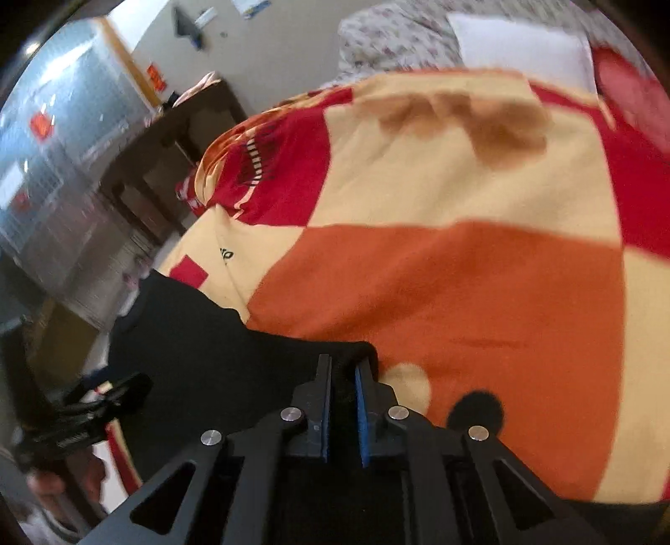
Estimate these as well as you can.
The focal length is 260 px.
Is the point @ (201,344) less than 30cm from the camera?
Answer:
Yes.
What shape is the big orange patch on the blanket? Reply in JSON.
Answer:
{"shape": "roughly rectangular"}
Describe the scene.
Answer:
A dark gripper is closed on a piece of black fabric lying against a bed. The bed is covered with a blanket in orange, cream and red patches, with a white pillow at the far end. To the left are a dark piece of wooden furniture and another black device with a hand near it.
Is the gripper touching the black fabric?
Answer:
Yes, it's pinching it.
